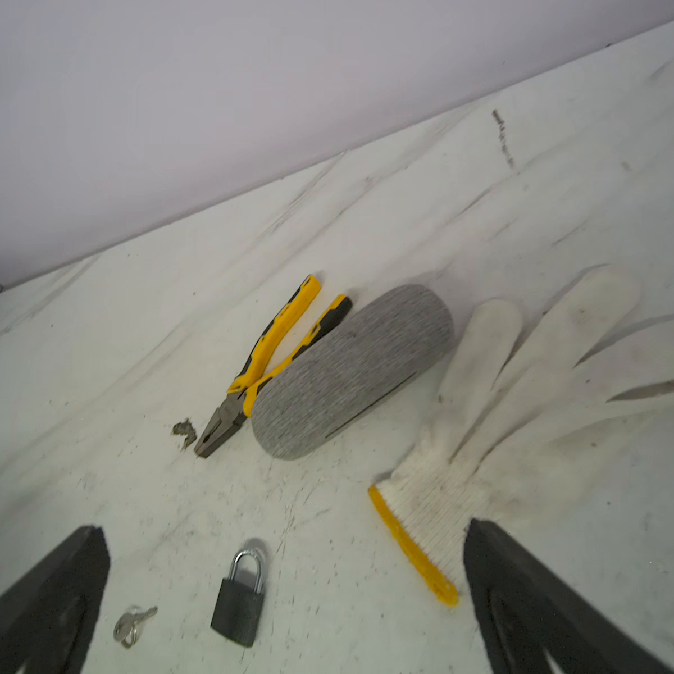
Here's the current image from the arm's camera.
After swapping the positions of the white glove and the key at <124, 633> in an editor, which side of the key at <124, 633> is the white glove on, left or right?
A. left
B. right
A.

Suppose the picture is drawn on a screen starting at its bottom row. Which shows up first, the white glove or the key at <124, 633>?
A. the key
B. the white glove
A.

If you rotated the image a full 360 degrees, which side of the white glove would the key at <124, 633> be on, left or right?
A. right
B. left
B.

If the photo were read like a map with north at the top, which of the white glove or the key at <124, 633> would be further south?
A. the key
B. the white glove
A.

